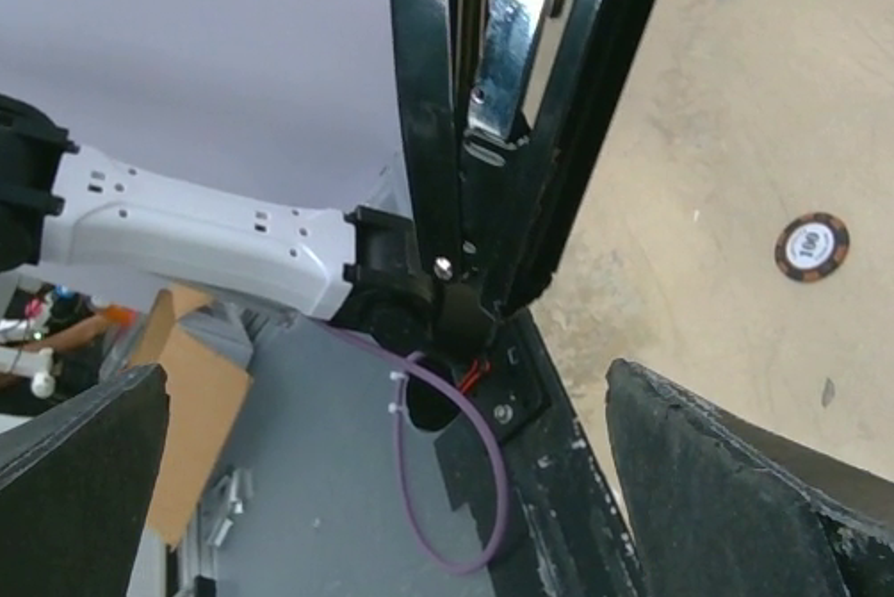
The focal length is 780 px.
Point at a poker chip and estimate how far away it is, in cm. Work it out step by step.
Position in the image: (811, 250)
Edge pixels: (785, 274), (839, 220)
Size in the image = √((839 - 785)² + (274 - 220)²) = 76 px
True size ≈ 4.0 cm
Depth = focal length · true size / size in the image = 780 · 4.0 / 76 = 41.1 cm
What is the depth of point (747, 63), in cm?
50.6
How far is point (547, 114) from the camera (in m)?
0.187
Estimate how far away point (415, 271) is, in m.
0.539
